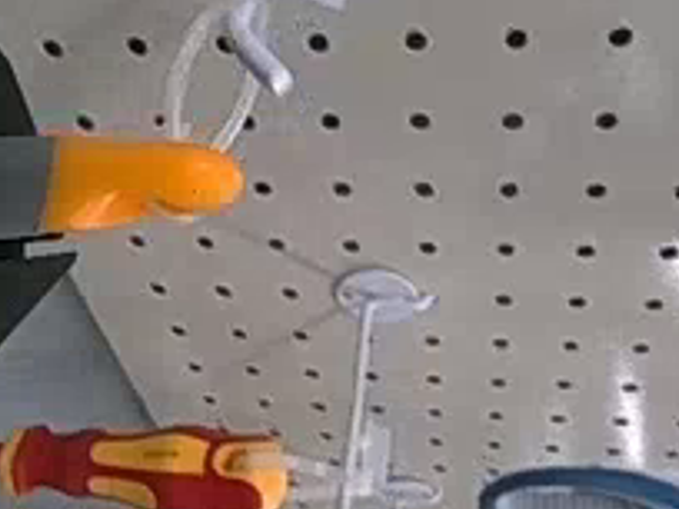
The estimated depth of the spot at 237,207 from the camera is 26.9 cm.
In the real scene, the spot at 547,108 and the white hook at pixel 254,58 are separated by 13.6 cm, point to point.
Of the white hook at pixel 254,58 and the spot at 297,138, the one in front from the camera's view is the white hook at pixel 254,58.
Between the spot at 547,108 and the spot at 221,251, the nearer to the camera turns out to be the spot at 547,108.
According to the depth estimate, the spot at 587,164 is 23.0 cm from the camera.
